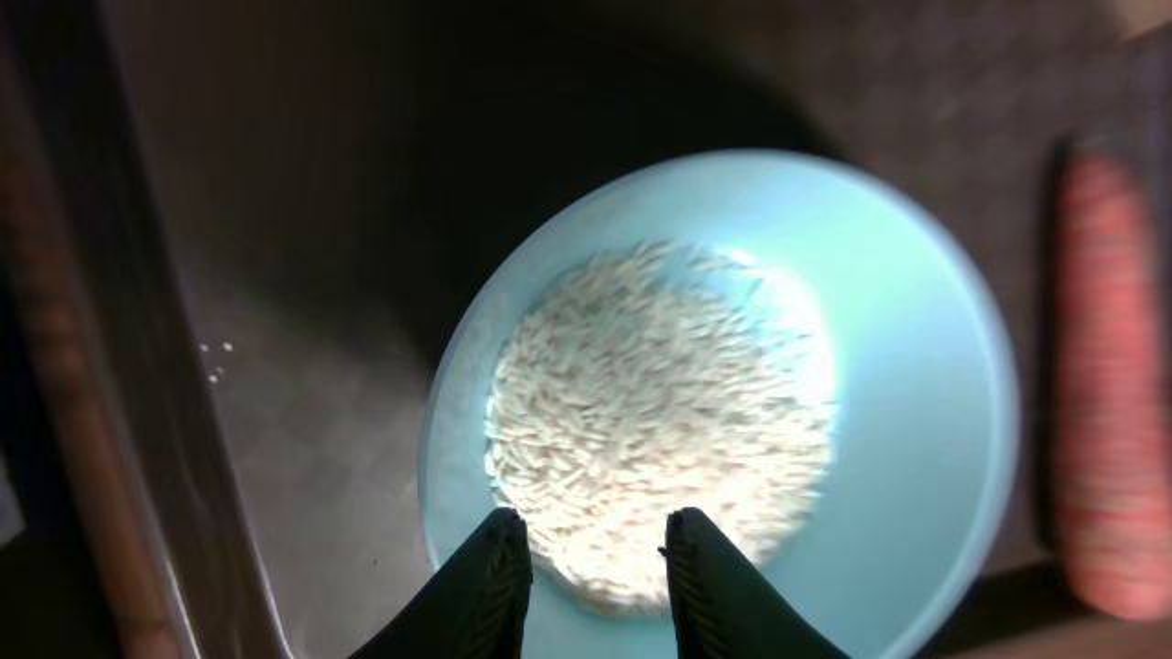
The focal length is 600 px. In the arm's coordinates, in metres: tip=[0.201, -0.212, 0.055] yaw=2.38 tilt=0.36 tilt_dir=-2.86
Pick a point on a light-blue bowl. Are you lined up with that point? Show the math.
Light-blue bowl: pixel (876, 566)
Where the gripper would land: (546, 437)
Offset right in the picture ≈ 0.081 m
Offset up in the picture ≈ -0.032 m
Picture right, in the arm's axes = (cos(yaw), sin(yaw)) = (cos(2.38), sin(2.38)) = (-0.724, 0.690)
Picture up, in the arm's axes = (-sin(yaw), cos(yaw)) = (-0.690, -0.724)
Move = offset right × picture right + offset up × picture up = 0.081 × (-0.724, 0.690) + (-0.032) × (-0.690, -0.724) = (-0.037, 0.079) m
New position = tip + move = (0.201, -0.212) + (-0.037, 0.079) = (0.164, -0.133) m
Length of the move = √((-0.037)² + 0.079²) = 0.087 m
Lined up (within 0.02 m)? 0.087 ≥ 0.02, so no
